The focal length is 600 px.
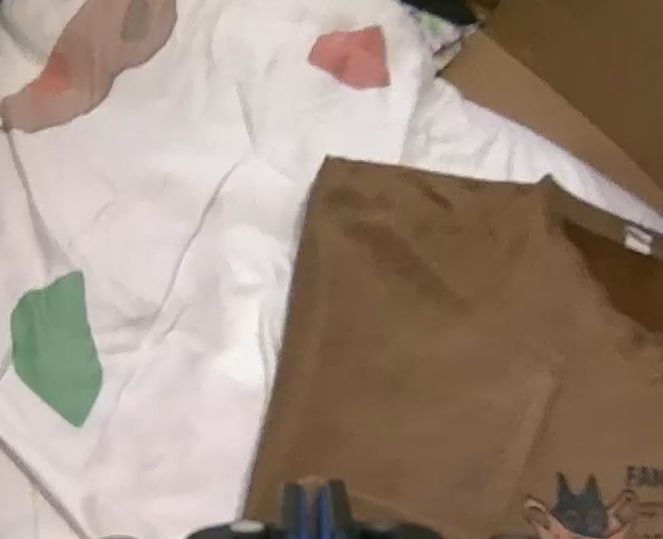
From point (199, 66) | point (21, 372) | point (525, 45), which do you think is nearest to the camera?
point (21, 372)

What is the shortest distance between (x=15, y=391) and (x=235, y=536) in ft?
0.671

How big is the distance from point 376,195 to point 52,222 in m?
0.192

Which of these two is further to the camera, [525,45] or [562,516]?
[525,45]

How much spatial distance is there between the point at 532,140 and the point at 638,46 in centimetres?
17.4

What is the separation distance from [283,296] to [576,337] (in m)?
0.186

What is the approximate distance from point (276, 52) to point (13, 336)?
22.9 cm

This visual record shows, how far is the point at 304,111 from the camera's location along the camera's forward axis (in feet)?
1.209

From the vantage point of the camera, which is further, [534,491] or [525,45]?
[525,45]

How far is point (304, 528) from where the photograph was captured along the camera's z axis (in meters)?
0.105

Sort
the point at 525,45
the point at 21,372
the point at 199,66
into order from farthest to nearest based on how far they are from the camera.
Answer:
the point at 525,45
the point at 199,66
the point at 21,372

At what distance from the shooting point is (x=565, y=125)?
0.472 meters

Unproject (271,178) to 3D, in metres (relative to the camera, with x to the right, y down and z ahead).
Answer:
(-0.036, -0.055, 0.354)

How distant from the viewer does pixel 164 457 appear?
0.270 m

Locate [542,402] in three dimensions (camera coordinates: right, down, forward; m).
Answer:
(0.123, 0.075, 0.325)

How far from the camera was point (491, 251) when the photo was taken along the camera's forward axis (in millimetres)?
372

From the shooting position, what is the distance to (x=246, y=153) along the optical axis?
14.05 inches

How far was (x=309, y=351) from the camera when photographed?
0.989 ft

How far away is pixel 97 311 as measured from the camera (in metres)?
0.287

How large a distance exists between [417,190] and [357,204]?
45 millimetres

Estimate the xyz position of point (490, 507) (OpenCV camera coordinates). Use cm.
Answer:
(8.3, 12.0, 28.3)

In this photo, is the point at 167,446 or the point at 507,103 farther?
the point at 507,103

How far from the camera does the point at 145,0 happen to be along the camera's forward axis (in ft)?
1.143
